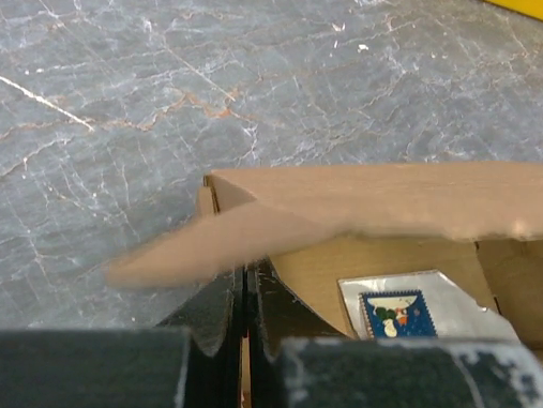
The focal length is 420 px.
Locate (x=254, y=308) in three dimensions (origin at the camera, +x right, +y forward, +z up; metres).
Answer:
(-0.004, 0.095, -0.024)

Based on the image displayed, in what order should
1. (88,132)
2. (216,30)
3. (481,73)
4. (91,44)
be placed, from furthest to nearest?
(481,73), (216,30), (91,44), (88,132)

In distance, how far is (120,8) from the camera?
0.28 meters

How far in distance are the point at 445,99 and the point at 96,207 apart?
0.872ft

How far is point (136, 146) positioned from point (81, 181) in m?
0.04

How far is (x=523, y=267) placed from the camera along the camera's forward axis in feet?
0.81

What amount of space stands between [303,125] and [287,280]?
0.11 m

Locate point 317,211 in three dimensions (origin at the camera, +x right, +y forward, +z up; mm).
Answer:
(12, 110, -2)

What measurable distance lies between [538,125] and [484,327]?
0.19 metres

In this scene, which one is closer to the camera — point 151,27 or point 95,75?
point 95,75

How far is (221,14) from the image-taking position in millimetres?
299

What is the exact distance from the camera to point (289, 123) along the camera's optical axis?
27.6 centimetres

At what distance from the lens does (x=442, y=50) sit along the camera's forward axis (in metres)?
0.35

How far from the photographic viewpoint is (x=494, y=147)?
32.2cm

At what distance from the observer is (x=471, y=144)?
317mm

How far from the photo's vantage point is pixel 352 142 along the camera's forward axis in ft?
0.93

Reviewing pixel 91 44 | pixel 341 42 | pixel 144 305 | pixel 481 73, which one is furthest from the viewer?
pixel 481 73

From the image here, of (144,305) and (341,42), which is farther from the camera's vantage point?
(341,42)

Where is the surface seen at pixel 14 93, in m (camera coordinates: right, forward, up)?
(-0.145, 0.229, 0.062)

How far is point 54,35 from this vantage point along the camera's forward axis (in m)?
0.25

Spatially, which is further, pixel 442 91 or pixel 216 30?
pixel 442 91

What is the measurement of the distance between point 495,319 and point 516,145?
0.490 ft

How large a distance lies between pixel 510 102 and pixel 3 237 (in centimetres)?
37.4
